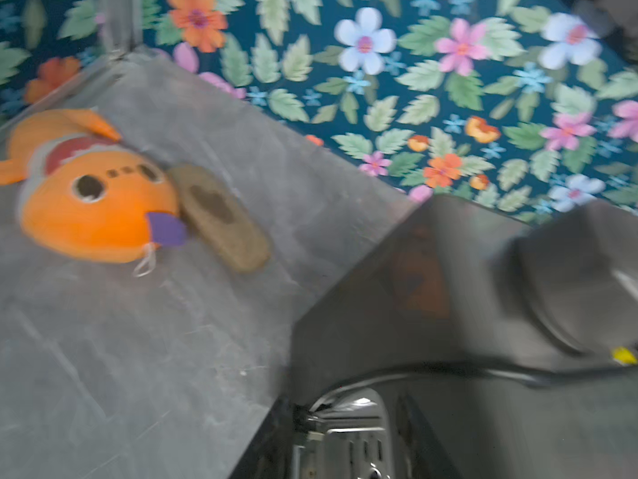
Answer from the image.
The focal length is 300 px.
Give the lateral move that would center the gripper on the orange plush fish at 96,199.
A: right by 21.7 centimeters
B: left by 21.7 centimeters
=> B: left by 21.7 centimeters
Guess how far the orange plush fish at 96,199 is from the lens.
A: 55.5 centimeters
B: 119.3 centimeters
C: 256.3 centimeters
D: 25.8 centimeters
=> D: 25.8 centimeters
